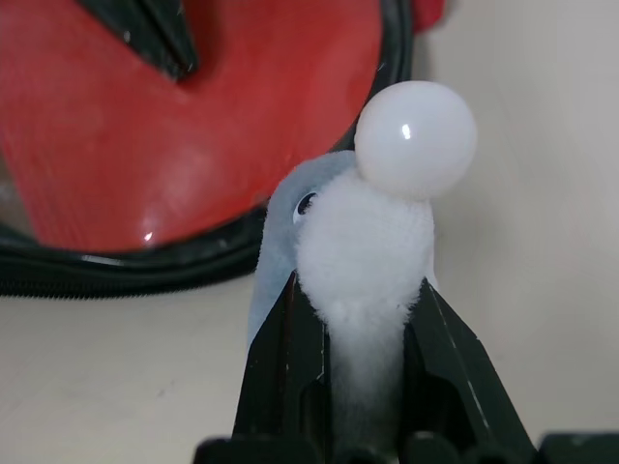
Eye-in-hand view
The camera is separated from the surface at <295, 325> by 2.6 inches.
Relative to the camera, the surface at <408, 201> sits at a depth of 2.7 inches.
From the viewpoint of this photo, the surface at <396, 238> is 2.7 inches away.
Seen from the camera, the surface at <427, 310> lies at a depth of 2.7 inches.
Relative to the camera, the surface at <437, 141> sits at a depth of 2.5 inches.
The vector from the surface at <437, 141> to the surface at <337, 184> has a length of 0.8 inches.
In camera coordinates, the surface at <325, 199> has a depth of 2.9 inches.
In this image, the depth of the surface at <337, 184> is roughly 2.9 inches.
